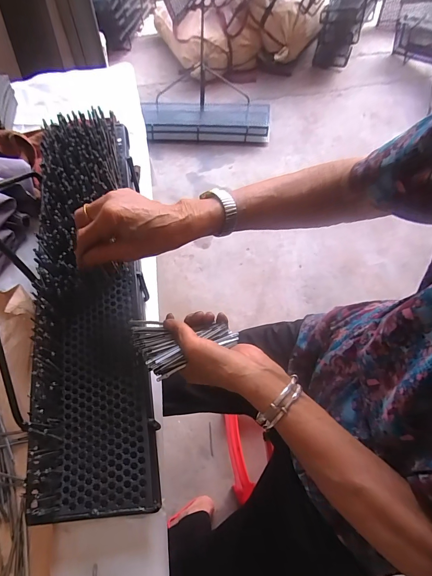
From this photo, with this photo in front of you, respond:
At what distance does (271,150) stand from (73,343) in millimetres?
1460

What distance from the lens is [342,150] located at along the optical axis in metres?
1.743

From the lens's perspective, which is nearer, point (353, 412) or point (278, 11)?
point (353, 412)

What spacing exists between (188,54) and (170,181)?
0.620m

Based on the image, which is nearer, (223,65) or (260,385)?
(260,385)

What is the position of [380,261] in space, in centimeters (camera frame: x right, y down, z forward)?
(57.7, -6.1, 127.6)

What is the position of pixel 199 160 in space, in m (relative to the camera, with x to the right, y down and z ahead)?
(-0.098, -0.540, 1.556)

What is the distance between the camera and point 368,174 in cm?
37.9

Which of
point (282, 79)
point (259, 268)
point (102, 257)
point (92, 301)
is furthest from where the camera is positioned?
point (282, 79)

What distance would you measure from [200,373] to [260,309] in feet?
3.146

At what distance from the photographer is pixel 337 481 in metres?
0.277

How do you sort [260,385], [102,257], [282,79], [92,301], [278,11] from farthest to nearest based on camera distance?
[282,79] > [278,11] > [92,301] > [102,257] > [260,385]

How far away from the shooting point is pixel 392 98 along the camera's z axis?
5.851ft

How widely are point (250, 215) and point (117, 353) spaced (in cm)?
23.5

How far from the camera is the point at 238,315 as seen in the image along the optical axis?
1260 millimetres

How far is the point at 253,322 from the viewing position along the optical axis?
1.244 meters

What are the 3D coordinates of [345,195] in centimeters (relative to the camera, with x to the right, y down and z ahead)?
(14.7, -9.9, 42.8)

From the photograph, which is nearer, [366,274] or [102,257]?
[102,257]

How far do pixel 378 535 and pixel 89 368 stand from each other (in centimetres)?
34.0

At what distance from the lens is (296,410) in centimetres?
29.9

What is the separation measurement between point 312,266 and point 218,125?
79.0 cm

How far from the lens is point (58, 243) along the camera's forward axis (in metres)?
0.400

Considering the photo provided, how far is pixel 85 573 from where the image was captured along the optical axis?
0.302 meters
